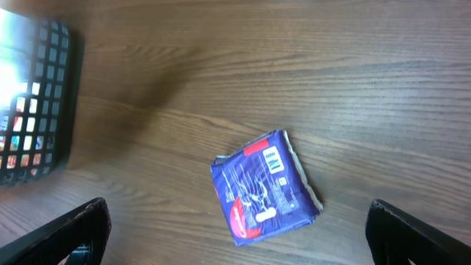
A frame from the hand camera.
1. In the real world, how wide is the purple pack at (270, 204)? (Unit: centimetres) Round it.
about 13 cm
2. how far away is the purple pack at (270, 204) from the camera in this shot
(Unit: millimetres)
about 353 mm
